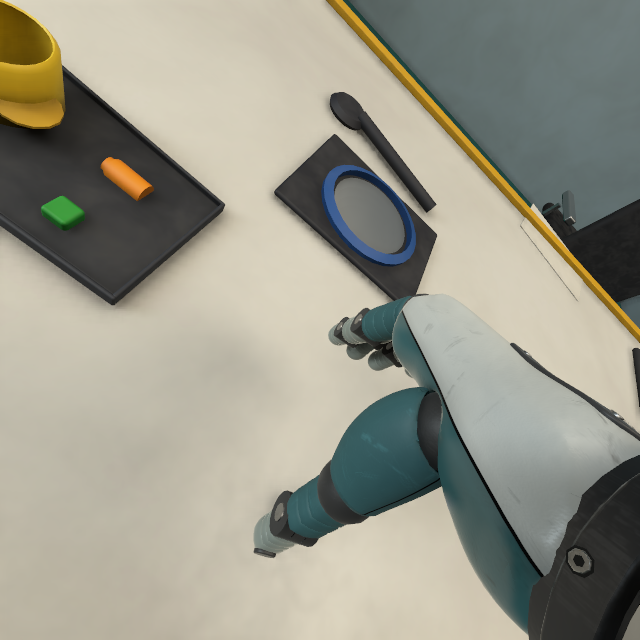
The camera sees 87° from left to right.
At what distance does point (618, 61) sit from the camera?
2.380m

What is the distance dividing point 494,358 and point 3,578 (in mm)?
266

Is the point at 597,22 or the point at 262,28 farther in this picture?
the point at 597,22

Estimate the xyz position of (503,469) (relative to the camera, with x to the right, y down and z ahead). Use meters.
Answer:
(0.037, 0.030, 0.068)

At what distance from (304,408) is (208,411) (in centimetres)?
8.6

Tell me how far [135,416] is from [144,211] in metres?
0.170

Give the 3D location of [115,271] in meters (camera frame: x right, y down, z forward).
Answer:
(-0.157, -0.037, 0.258)

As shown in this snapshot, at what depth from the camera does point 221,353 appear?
28.7 centimetres

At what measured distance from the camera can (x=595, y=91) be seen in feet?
8.309

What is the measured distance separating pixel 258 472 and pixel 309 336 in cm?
13.4

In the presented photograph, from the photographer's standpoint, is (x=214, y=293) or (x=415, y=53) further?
(x=415, y=53)

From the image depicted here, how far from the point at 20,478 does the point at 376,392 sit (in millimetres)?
287

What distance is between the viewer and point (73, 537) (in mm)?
198

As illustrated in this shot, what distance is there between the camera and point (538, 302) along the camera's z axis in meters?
0.655

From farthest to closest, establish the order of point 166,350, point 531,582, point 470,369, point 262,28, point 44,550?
point 262,28 > point 166,350 > point 44,550 > point 470,369 > point 531,582

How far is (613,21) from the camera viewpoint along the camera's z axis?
2.264m

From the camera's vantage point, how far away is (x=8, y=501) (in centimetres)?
19.0

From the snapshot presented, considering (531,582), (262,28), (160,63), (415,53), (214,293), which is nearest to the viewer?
(531,582)

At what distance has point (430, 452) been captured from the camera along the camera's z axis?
90 millimetres

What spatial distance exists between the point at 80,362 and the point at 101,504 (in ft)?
0.306

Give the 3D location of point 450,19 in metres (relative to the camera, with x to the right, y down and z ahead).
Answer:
(1.003, -2.310, 2.582)

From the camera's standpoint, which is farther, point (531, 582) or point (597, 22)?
point (597, 22)

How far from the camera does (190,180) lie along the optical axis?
0.323 metres
